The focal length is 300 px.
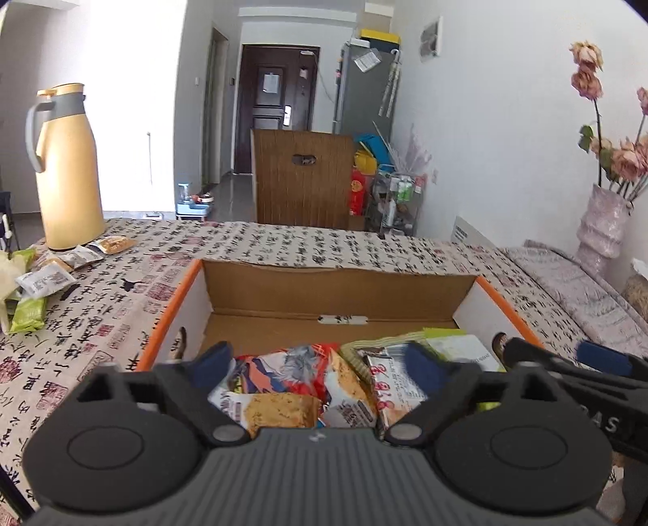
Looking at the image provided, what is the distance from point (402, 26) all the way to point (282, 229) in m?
3.030

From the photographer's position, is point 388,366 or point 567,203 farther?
point 567,203

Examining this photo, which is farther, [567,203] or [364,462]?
[567,203]

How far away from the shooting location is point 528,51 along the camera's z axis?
0.747 meters

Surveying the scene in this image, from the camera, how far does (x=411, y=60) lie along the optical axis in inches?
81.90

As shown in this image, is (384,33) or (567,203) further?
(384,33)

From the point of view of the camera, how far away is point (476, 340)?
259mm

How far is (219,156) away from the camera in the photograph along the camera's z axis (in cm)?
355.2

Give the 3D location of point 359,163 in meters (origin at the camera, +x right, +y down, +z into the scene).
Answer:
(0.358, -0.940, 2.531)

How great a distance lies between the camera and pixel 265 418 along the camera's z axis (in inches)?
6.15

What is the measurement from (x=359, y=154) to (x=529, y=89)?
1.817 metres

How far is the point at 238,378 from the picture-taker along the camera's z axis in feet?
0.683

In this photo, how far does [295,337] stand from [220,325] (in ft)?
0.275

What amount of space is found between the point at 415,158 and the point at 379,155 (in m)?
0.421

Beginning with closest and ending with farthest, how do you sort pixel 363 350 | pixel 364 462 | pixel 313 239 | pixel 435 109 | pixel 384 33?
1. pixel 364 462
2. pixel 363 350
3. pixel 313 239
4. pixel 435 109
5. pixel 384 33

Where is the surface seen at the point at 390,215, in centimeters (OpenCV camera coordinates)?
(49.6, -37.8, 202.4)

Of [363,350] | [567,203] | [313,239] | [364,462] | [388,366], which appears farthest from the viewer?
[567,203]

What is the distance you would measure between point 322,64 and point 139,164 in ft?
10.075

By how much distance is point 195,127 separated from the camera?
2755 millimetres

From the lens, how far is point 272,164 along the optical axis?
1.029 m

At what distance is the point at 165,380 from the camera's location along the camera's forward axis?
0.078 m

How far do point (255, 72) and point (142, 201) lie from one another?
2.786 metres

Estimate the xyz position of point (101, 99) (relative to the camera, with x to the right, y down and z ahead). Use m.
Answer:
(-2.022, -1.593, 1.931)
